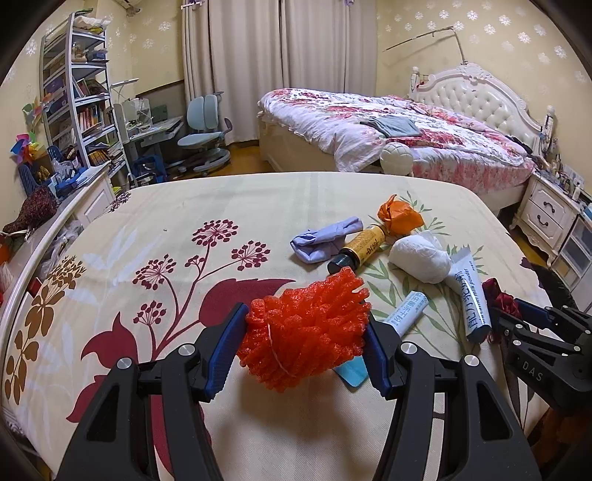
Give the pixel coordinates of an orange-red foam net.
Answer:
[306, 331]

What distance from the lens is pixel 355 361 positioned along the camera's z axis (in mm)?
137

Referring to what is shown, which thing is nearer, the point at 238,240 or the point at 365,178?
the point at 238,240

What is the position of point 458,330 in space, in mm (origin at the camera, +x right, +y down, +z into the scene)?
(135, 69, 147)

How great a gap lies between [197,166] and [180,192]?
2.049 m

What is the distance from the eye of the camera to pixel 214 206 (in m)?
0.304

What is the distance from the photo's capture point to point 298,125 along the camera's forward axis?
947 mm

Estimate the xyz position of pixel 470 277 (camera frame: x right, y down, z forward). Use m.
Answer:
(0.145, 0.024, 0.149)

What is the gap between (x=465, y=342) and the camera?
13.8 centimetres

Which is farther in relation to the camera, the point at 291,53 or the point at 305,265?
the point at 291,53

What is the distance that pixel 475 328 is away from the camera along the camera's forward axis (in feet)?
0.390

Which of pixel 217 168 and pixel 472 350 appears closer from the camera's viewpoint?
pixel 472 350

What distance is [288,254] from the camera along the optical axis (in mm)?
224

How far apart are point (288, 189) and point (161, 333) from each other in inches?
10.08

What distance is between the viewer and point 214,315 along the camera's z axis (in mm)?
173

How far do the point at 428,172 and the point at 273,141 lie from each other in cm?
140.0

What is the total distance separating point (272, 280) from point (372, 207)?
0.171 metres

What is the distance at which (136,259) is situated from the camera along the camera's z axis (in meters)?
0.225
